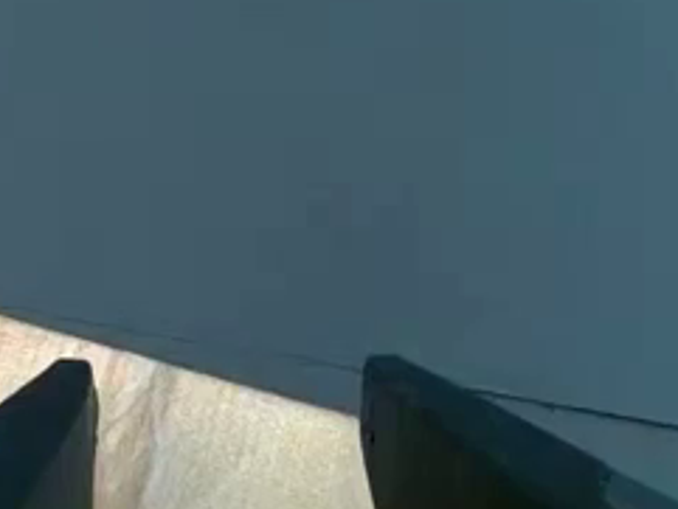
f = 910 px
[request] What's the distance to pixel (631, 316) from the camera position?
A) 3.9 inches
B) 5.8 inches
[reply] B) 5.8 inches
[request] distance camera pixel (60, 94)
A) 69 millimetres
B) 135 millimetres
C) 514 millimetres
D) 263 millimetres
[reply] B) 135 millimetres
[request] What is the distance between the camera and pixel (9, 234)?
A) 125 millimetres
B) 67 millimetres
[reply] A) 125 millimetres
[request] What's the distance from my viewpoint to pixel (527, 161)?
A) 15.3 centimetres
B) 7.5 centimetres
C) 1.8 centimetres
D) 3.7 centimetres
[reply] A) 15.3 centimetres
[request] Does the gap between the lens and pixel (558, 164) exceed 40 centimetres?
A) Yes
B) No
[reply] B) No
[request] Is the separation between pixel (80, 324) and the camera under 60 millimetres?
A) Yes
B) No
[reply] B) No
